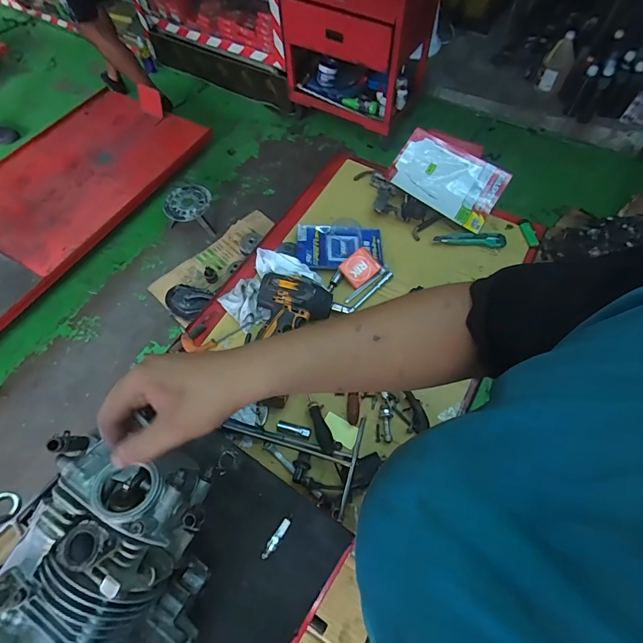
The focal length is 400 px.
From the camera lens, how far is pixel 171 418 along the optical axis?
0.31 meters

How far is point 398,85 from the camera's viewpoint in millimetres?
1971

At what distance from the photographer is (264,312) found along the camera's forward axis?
34.63 inches

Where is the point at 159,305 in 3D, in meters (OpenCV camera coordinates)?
(-0.692, -0.068, 1.714)

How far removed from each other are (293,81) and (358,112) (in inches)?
15.73

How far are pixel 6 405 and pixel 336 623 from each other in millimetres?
1531

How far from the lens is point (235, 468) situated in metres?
0.59

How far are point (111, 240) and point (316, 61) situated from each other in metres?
1.34

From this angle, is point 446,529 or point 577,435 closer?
point 577,435

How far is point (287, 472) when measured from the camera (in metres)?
0.74

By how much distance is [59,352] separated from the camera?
162.9 centimetres

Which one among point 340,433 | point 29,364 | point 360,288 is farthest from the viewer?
point 29,364

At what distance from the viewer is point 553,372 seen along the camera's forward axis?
258 mm

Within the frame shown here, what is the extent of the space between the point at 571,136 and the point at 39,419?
2.87 metres

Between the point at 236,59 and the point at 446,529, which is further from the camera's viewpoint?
the point at 236,59

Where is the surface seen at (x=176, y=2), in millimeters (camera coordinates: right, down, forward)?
(-809, -1775, 2236)

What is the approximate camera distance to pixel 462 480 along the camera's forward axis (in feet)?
0.97

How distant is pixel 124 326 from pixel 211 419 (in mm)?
1537

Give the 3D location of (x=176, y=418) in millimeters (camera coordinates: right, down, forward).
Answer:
(-114, 76, 315)

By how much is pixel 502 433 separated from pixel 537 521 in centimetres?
6.4

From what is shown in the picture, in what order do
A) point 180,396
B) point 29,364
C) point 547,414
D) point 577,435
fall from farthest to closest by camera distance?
1. point 29,364
2. point 180,396
3. point 547,414
4. point 577,435

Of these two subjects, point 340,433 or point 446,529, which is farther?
point 340,433

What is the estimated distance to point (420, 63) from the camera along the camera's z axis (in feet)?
7.38
